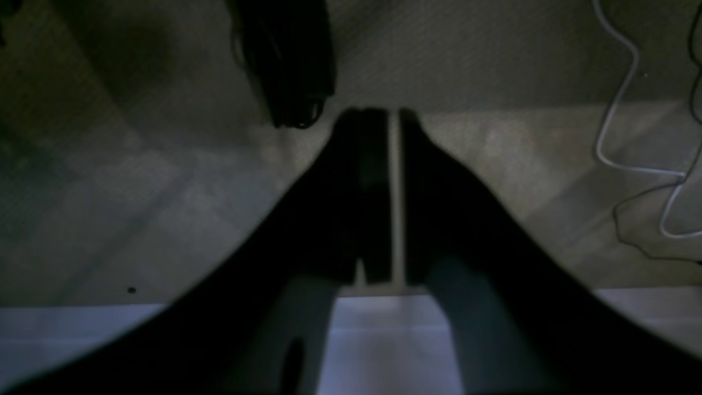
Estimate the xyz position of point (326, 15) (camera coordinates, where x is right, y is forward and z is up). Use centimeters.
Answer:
(-3.4, 58.0, 25.9)

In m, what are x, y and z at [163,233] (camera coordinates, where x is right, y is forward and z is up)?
(-0.423, 1.001, -0.080)

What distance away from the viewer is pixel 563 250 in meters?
1.02

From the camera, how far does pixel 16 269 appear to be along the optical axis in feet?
3.66

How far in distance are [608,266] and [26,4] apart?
1333 millimetres

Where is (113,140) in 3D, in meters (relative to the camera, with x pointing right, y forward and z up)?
(-0.430, 0.798, 0.106)

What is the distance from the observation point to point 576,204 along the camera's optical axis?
0.90 meters

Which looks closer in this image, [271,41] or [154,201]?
[271,41]

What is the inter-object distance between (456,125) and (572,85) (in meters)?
0.21

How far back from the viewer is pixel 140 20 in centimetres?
62.4

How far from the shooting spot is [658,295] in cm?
115.0

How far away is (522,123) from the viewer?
2.405ft

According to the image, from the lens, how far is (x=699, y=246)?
39.53 inches

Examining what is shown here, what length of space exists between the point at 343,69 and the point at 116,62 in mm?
356

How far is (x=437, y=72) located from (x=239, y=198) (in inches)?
19.49

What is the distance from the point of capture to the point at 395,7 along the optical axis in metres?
0.58

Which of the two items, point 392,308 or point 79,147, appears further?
point 392,308

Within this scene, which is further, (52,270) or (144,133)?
(52,270)

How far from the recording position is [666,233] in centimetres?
96.8

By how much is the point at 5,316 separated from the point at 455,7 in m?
1.42

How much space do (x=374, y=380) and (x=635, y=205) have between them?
81.4 cm

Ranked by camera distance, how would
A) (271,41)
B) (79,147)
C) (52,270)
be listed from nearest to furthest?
(271,41) → (79,147) → (52,270)

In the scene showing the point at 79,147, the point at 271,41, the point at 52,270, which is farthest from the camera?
the point at 52,270
